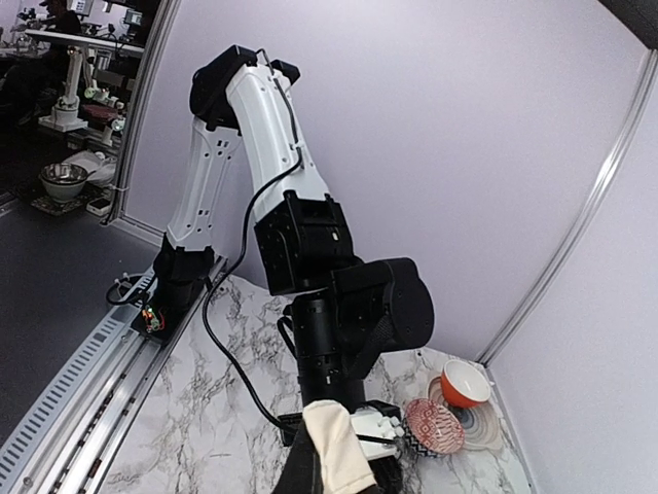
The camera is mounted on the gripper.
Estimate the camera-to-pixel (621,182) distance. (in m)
0.619 m

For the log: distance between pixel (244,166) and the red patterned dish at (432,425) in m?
0.615 m

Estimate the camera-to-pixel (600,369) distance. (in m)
0.517 m

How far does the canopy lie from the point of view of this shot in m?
canopy not visible

